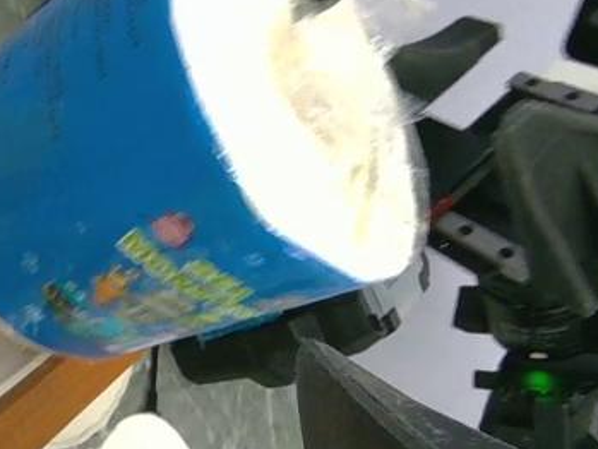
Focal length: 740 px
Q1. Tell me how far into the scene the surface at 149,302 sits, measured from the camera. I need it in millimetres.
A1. 191 mm

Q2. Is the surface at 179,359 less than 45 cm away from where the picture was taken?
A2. Nope

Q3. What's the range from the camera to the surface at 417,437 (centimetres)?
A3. 9.7 cm

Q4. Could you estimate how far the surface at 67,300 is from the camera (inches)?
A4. 7.7 in

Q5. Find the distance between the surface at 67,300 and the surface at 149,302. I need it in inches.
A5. 0.9 in

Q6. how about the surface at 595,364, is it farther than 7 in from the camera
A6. Yep

